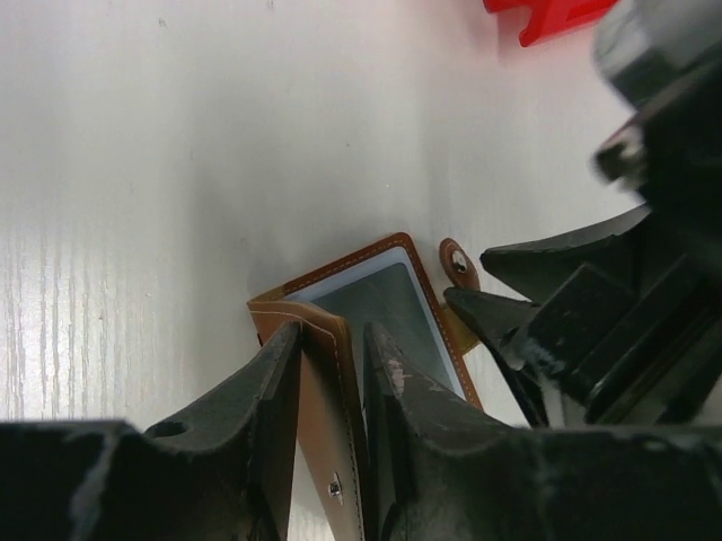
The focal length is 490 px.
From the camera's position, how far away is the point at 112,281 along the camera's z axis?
0.170 metres

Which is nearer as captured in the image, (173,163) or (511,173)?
(173,163)

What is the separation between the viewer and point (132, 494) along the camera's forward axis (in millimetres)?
37

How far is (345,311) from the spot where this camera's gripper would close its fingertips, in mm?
48

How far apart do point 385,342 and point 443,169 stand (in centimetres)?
12.2

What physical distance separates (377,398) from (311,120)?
0.425 feet

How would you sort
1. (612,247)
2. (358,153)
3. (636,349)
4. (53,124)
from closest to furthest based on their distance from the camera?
(636,349)
(612,247)
(53,124)
(358,153)

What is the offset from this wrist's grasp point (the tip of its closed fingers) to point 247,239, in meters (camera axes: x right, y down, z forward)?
(-0.035, -0.031, 0.039)

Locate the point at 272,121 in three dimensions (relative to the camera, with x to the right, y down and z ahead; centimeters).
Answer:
(-3.6, -6.0, 19.2)

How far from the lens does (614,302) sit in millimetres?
91

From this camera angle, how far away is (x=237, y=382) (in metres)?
0.094

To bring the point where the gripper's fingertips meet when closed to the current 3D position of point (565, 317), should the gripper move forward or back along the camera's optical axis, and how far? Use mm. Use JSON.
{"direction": "back", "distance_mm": 57}

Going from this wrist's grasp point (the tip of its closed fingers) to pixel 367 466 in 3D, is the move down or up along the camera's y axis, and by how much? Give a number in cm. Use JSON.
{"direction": "down", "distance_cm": 3.3}

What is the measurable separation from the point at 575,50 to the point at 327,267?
17.3cm

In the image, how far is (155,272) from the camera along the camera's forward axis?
175 mm

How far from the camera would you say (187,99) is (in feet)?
0.592

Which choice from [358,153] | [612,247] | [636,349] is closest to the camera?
[636,349]

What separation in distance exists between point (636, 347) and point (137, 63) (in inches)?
7.10

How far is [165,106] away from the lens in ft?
0.582

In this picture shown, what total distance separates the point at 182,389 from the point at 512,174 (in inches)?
6.89

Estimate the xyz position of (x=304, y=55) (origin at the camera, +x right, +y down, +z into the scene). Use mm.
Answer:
(-24, -88, 198)

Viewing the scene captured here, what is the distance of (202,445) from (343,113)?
168 mm

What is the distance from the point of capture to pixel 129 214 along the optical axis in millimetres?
172

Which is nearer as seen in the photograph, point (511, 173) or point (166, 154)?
point (166, 154)

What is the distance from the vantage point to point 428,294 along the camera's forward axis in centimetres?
21.2

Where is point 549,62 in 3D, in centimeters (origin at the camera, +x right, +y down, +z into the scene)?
(9.3, -10.3, 24.5)
